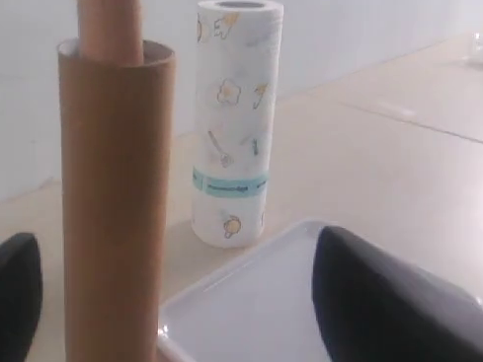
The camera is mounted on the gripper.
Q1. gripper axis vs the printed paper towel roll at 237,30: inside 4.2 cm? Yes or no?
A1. No.

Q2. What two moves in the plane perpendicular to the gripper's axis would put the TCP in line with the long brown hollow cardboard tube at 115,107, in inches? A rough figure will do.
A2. 1 in to the left; 1 in up.

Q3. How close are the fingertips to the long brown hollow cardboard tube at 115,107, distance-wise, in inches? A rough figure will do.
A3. 4 in.

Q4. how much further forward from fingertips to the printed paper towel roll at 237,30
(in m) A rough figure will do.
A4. 0.34 m.

